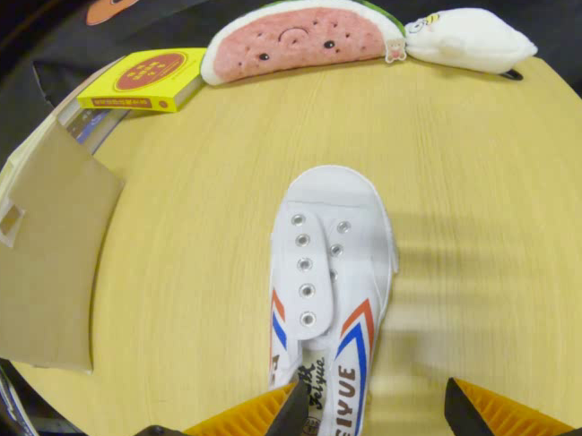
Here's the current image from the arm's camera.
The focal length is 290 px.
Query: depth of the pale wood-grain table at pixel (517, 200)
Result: Depth: 204 mm.
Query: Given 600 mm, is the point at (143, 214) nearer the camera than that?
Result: yes
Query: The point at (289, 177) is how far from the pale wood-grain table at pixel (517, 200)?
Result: 213 mm
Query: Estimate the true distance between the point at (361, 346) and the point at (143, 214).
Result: Around 271 mm, point to point.
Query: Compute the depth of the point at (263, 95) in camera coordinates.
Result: The camera is 362 mm from the point at (263, 95).
